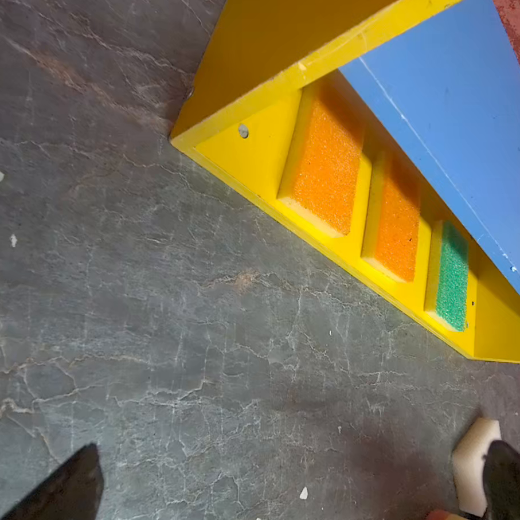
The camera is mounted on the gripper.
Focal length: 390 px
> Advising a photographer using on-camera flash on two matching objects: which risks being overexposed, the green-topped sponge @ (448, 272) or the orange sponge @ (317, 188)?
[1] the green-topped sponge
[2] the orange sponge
[2]
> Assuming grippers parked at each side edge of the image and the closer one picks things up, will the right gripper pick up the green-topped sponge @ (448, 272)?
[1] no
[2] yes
[2]
